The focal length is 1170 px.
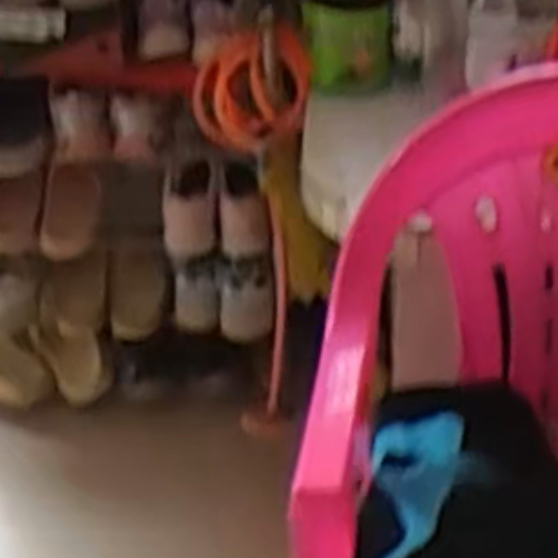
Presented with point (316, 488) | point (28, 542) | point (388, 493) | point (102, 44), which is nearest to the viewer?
point (316, 488)

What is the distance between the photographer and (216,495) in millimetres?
1811

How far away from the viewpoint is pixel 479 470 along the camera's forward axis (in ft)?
3.965

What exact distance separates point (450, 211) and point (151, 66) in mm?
467

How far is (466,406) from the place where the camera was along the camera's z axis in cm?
127.8

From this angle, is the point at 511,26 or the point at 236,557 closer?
the point at 511,26

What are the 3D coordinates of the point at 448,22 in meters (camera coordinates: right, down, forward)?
(0.204, -0.309, 1.399)

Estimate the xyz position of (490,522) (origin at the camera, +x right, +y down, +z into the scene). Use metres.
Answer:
(0.208, 0.239, 1.157)

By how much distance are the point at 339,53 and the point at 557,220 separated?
37.7cm

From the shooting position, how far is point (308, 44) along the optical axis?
1.481 meters

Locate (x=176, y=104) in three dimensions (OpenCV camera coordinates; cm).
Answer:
(-13.7, -23.4, 156.8)

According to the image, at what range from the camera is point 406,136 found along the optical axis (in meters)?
1.285

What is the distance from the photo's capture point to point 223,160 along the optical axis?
162.0 centimetres

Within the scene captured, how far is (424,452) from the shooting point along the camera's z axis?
124.1 cm

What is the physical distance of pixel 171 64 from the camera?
1525 mm

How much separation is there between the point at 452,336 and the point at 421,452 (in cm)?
16.7

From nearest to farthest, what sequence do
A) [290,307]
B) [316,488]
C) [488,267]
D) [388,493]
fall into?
1. [316,488]
2. [388,493]
3. [488,267]
4. [290,307]

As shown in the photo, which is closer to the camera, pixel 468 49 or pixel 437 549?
pixel 437 549

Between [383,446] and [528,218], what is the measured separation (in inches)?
11.66

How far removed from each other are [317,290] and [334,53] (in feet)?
1.203

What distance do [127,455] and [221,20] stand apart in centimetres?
72.9

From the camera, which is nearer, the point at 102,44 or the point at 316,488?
the point at 316,488

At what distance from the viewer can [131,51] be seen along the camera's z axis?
4.940 feet
